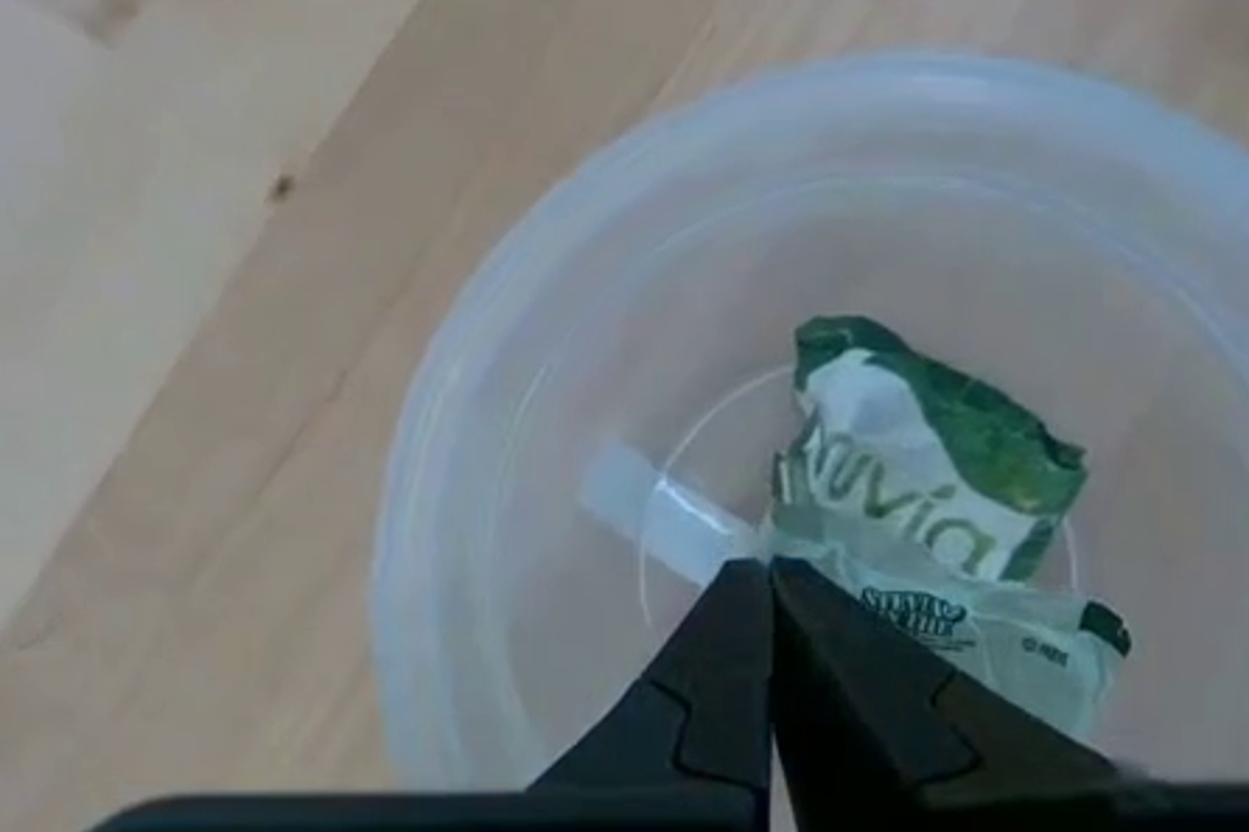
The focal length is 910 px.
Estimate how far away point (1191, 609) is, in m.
0.13
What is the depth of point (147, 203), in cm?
15.9
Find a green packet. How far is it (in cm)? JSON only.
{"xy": [925, 458], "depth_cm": 12.8}
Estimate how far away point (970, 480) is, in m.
0.13
